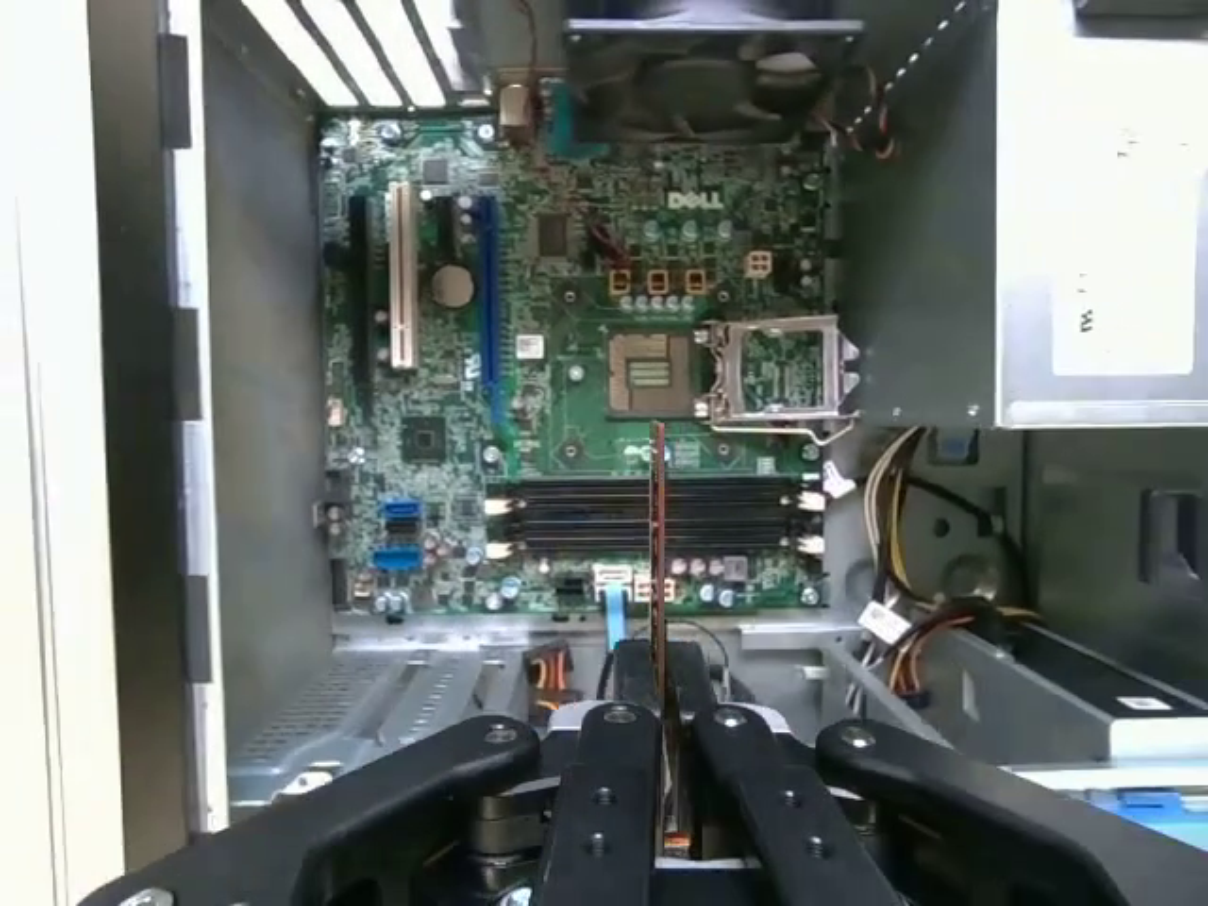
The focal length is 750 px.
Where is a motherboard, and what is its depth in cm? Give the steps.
Position in the image: (542, 297)
Opposite edges: (325, 366), (840, 372)
Apparent size = √((840 - 325)² + (372 - 366)²) = 515 px
Physical size ≈ 24.6 cm
Distance from the camera = focal length · physical size / apparent size = 750 · 24.6 / 515 = 35.8 cm
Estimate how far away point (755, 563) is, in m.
0.373
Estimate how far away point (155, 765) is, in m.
0.214
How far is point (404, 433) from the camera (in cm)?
36.6
